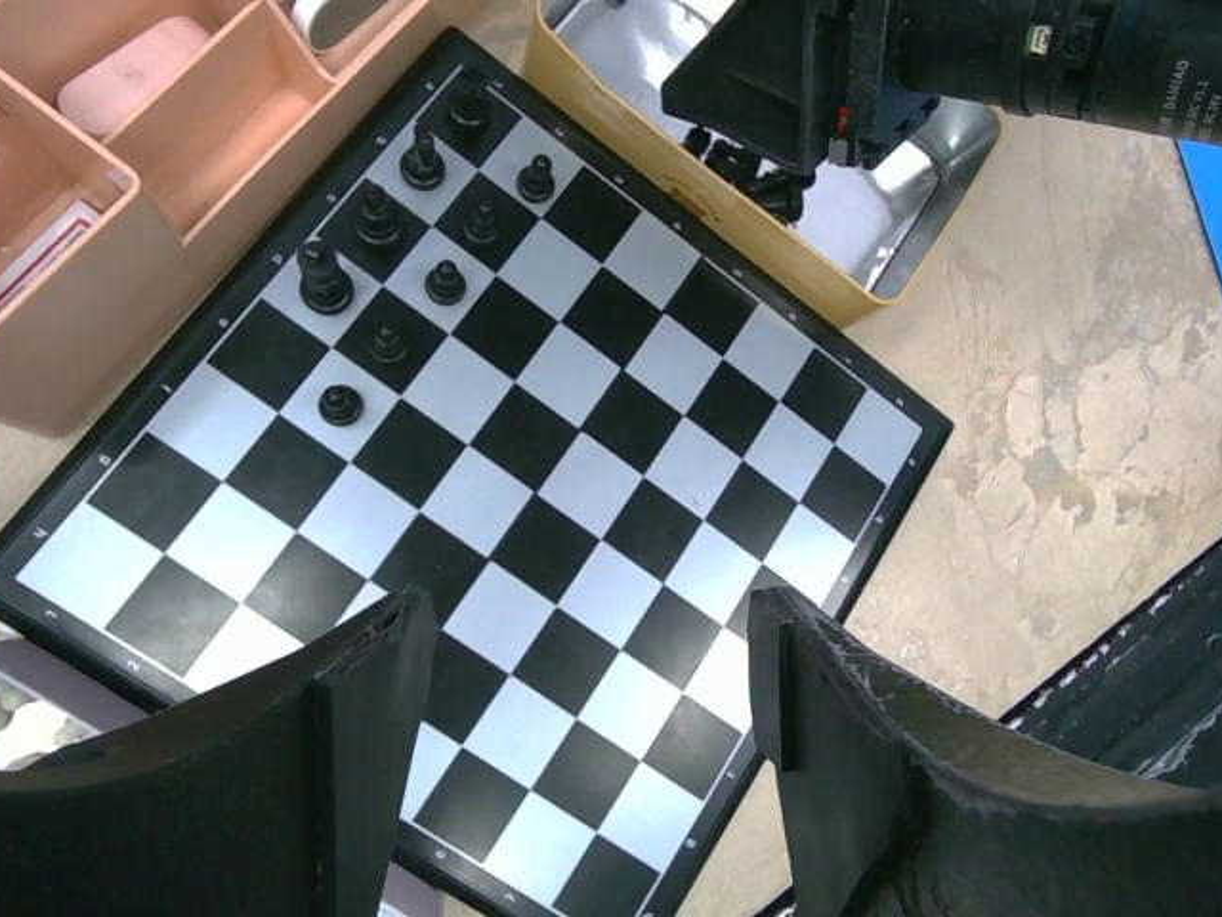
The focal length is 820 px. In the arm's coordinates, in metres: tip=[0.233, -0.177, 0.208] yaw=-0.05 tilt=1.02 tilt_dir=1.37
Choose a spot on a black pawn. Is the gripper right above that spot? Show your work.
Black pawn: pixel (443, 285)
Where the gripper would land: (508, 604)
Gap right in the image ≈ -0.031 m
Gap up in the image ≈ 0.121 m
Image right, in the arm's axes = (cos(yaw), sin(yaw)) = (cos(-0.05), sin(-0.05)) = (0.999, -0.050)
Image up, in the arm's axes = (-sin(yaw), cos(yaw)) = (0.050, 0.999)
Move = gap right * image right + gap up * image up = -0.031 * (0.999, -0.050) + 0.121 * (0.050, 0.999) = (-0.025, 0.122) m
Goal = tip + move = (0.233, -0.177) + (-0.025, 0.122) = (0.208, -0.055) m
Length of the move = sqrt((-0.025)^2 + 0.122^2) = 0.125 m
Lined up (within 0.02 m)? 0.125 >= 0.02, so no
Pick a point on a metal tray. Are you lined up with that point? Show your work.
Metal tray: pixel (877, 211)
Where the gripper would land: (508, 604)
Gap right in the image ≈ 0.172 m
Gap up in the image ≈ 0.190 m
Image right, in the arm's axes = (cos(yaw), sin(yaw)) = (cos(-0.05), sin(-0.05)) = (0.999, -0.050)
Image up, in the arm's axes = (-sin(yaw), cos(yaw)) = (0.050, 0.999)
Move = gap right * image right + gap up * image up = 0.172 * (0.999, -0.050) + 0.190 * (0.050, 0.999) = (0.181, 0.181) m
Goal = tip + move = (0.233, -0.177) + (0.181, 0.181) = (0.414, 0.004) m
Length of the move = sqrt(0.181^2 + 0.181^2) = 0.256 m
Lined up (within 0.02 m)? 0.256 >= 0.02, so no
